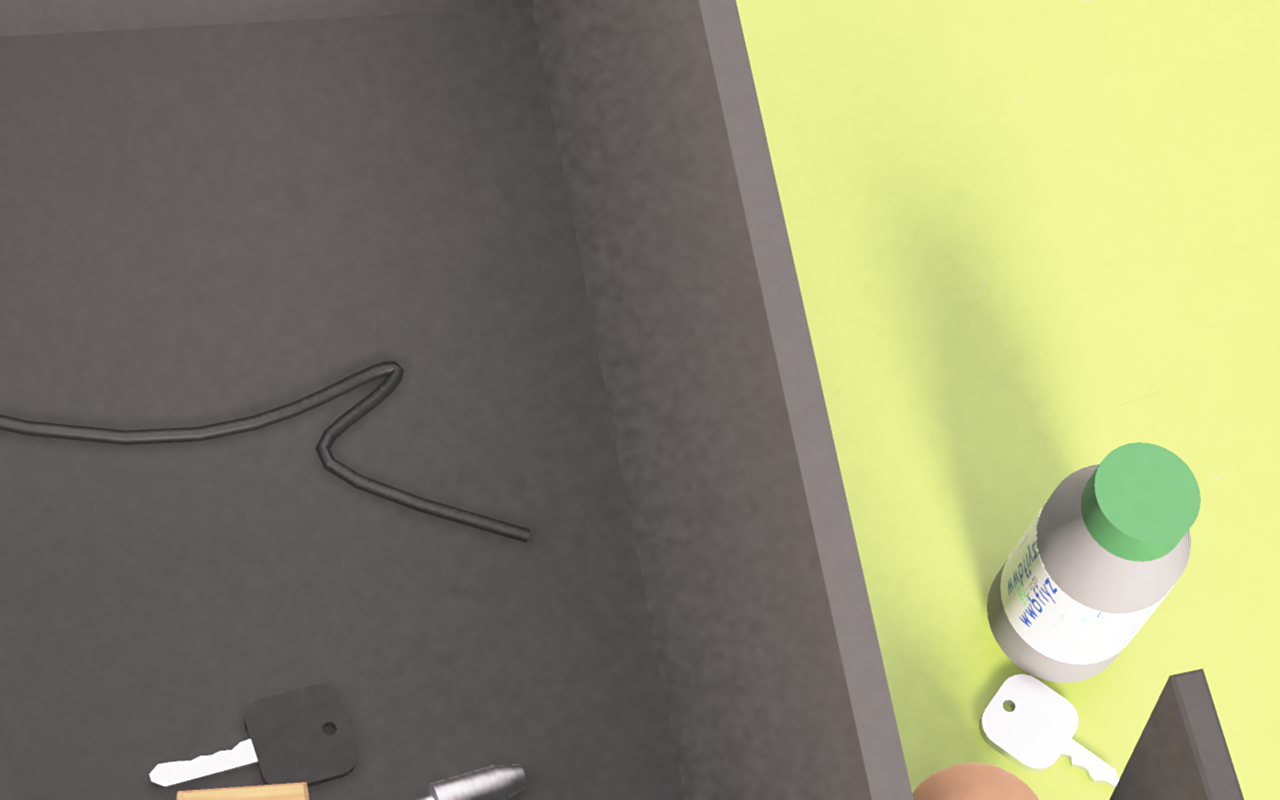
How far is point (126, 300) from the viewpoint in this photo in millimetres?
1013

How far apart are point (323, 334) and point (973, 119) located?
223mm

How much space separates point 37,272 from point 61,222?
1.8 centimetres

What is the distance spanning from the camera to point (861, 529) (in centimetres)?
102.7

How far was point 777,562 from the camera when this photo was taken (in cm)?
86.5

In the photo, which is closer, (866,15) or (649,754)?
(649,754)

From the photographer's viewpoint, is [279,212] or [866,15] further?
[866,15]

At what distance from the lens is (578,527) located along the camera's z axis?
1007 millimetres

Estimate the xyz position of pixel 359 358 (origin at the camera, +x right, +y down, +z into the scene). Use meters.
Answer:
(-0.082, -0.012, 1.018)

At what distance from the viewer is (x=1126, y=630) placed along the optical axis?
3.234 feet

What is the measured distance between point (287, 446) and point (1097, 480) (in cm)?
23.1

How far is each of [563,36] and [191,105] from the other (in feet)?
0.371

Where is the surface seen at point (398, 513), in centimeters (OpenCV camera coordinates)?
(-6.9, 3.2, 99.9)

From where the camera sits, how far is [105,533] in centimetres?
98.0

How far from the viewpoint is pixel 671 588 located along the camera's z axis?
3.186 ft

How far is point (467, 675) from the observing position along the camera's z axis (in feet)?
3.217

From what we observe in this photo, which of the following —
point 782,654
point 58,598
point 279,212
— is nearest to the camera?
point 782,654
